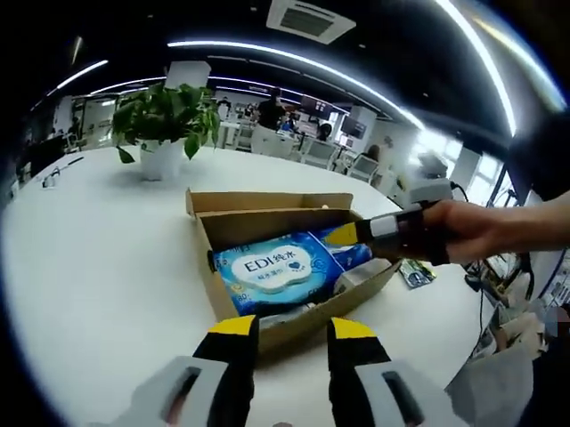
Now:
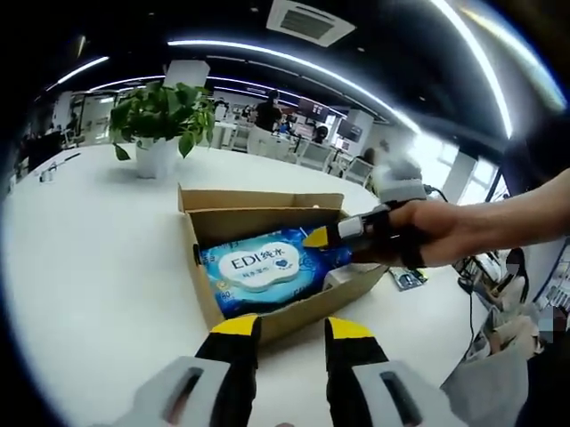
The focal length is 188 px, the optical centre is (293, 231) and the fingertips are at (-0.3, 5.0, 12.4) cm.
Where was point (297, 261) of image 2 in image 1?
[308, 263]
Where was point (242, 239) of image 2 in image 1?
[253, 243]
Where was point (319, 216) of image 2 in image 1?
[329, 217]
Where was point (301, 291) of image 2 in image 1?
[315, 292]
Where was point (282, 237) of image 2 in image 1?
[292, 241]
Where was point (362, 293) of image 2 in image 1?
[374, 293]
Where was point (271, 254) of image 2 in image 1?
[283, 257]
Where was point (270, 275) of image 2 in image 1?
[284, 277]
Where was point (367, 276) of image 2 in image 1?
[380, 276]
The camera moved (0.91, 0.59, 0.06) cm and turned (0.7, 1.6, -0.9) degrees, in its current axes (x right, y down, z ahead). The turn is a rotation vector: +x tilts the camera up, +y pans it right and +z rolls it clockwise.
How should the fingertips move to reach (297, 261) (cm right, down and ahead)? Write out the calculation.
In image 1: (308, 263)
Lens distortion: small
Without the rotation = (308, 263) rotated by (-0.7, -1.6, 0.9) degrees = (302, 265)
Shift in x = 302 - 297 = 5 px, too small to triangulate
Estimated depth ≈ 24.9 cm
Right of the camera = (x - centre x) * depth / focal length = (297 - 293) * 24.9 / 188 = 0.5 cm
Down from the camera = (y - centre y) * depth / focal length = (261 - 231) * 24.9 / 188 = 4.0 cm
Offset = (right, down, depth) - fingertips = (0.5, 4.0, 24.9) - (-0.3, 5.0, 12.4) = (0.8, -1.0, 12.5) cm
Would the fingertips close on that exact spot? no
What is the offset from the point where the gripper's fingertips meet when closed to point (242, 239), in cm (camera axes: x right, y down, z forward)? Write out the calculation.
In image 1: (253, 243)
Lens distortion: small
Without the rotation = (253, 243) rotated by (-0.7, -1.6, 0.9) degrees = (247, 245)
Shift in y = 245 - 239 = 6 px, too small to triangulate
Estimated depth ≈ 27.6 cm
Right of the camera = (x - centre x) * depth / focal length = (242 - 293) * 27.6 / 188 = -7.5 cm
Down from the camera = (y - centre y) * depth / focal length = (239 - 231) * 27.6 / 188 = 1.2 cm
Offset = (right, down, depth) - fingertips = (-7.5, 1.2, 27.6) - (-0.3, 5.0, 12.4) = (-7.2, -3.8, 15.2) cm
Would the fingertips close on that exact spot? no
